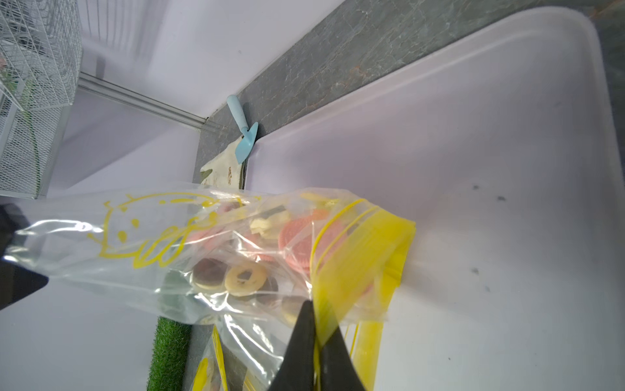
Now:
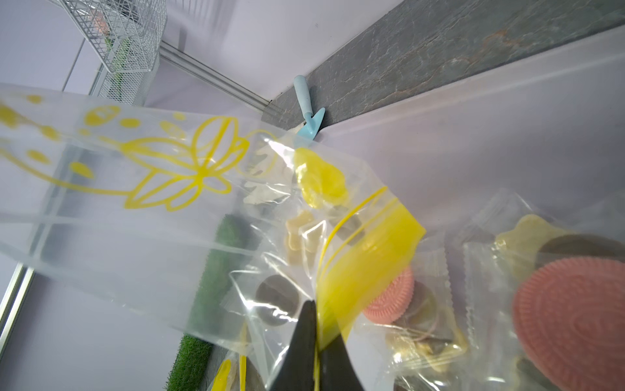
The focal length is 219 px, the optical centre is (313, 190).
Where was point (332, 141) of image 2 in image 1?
[267, 148]
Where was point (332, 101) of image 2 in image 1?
[263, 116]
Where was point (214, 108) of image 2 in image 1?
[147, 132]
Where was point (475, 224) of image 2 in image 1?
[356, 188]
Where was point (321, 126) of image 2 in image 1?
[257, 137]
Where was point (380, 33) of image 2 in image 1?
[291, 60]
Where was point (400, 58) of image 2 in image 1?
[306, 81]
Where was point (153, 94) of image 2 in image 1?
[73, 126]
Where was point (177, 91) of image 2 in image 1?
[101, 119]
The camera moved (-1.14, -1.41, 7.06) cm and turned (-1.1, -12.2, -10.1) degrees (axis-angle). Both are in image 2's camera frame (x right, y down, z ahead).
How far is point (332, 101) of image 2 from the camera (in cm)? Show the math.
In image 1: (263, 116)
Lens distortion: small, but non-square pixels can throw off triangulation
Estimated depth ≈ 33.8 cm
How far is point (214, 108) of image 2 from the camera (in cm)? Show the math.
In image 1: (147, 132)
Lens distortion: small
With the camera's turn undone = (147, 132) rotated by (1.1, 12.2, 10.1) degrees = (221, 113)
Disparity in x = 221 - 214 = 7 px, too small to triangulate
Estimated depth ≈ 67.6 cm
